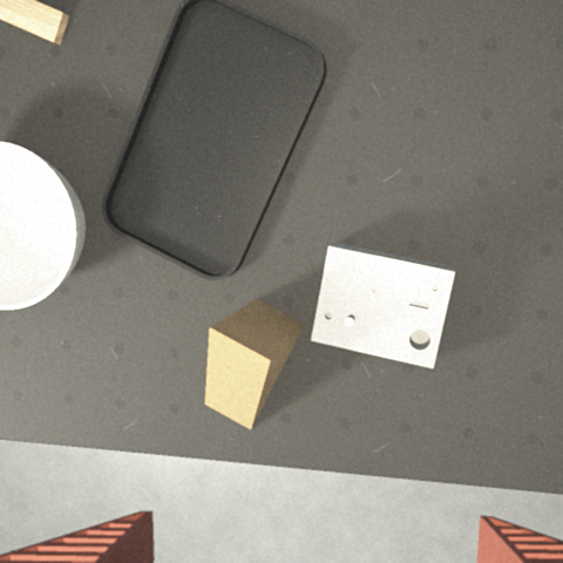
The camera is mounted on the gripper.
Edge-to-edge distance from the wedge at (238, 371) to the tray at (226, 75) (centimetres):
3.0
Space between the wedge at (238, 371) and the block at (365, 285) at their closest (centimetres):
1.4
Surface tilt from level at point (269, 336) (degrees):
90
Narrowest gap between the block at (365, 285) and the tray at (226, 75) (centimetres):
6.7
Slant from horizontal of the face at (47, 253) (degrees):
0
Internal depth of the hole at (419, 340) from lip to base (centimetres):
2.4
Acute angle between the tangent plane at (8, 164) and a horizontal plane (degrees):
63
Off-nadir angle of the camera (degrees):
16
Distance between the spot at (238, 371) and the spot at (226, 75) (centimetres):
25.4
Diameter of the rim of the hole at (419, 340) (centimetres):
1.7
